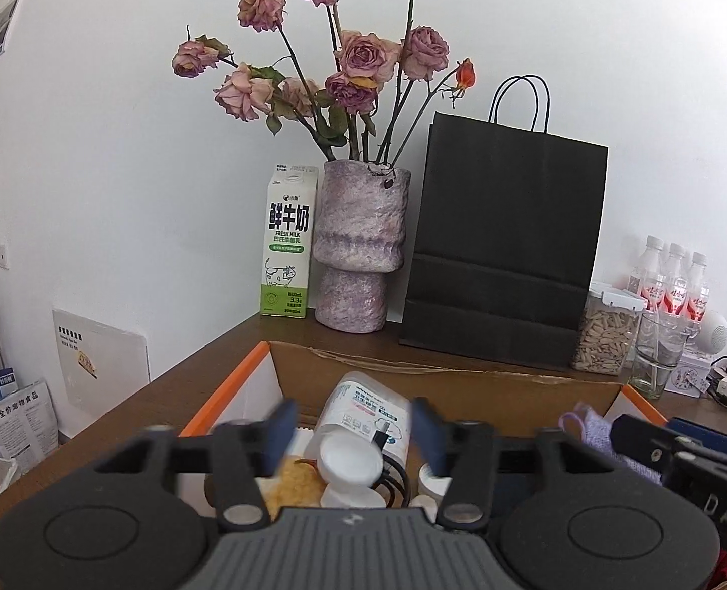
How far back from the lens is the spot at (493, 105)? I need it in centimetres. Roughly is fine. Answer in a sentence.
The spot at (493, 105) appears at a camera distance of 51 cm.

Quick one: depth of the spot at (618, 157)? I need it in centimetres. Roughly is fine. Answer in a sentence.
The z-distance from the camera to the spot at (618, 157) is 51 cm.

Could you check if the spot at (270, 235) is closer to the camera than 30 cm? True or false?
false

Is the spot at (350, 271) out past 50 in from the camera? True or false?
false

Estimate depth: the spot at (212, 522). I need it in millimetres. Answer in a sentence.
From where the picture was taken, the spot at (212, 522) is about 55 mm away.

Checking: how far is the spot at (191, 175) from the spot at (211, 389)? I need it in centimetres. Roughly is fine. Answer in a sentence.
The direct distance between the spot at (191, 175) and the spot at (211, 389) works out to 50 cm.

